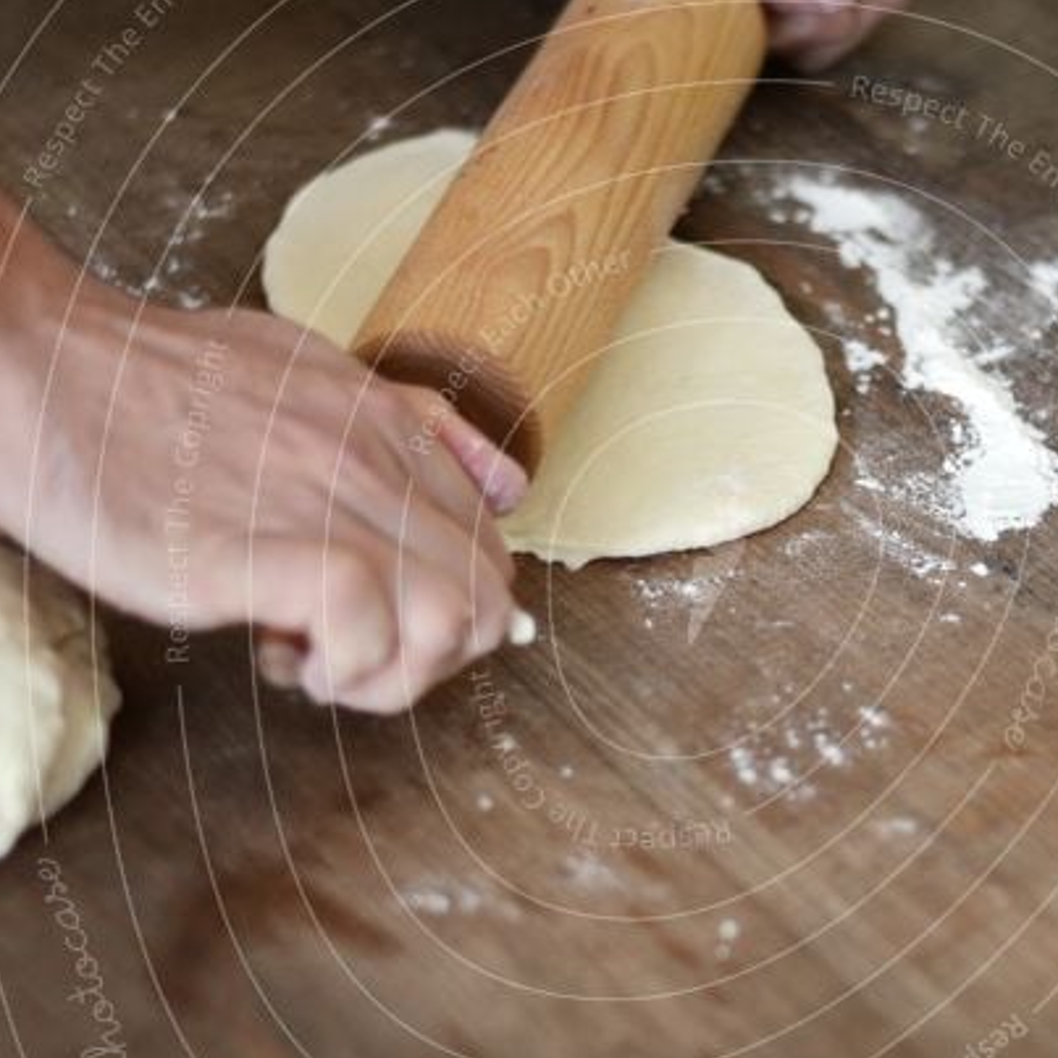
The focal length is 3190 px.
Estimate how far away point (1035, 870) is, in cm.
90.0
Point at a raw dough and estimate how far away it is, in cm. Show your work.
Location: (641, 405)
Edges: (290, 206), (815, 489)
Size in pixels = sqrt((815 - 290)**2 + (489 - 206)**2) = 596 px
Real size ~ 18.7 cm
Distance from the camera = focal length * real size / size in pixels = 3190 * 18.7 / 596 = 100.1 cm
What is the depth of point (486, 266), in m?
0.95
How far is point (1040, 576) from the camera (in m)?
0.97
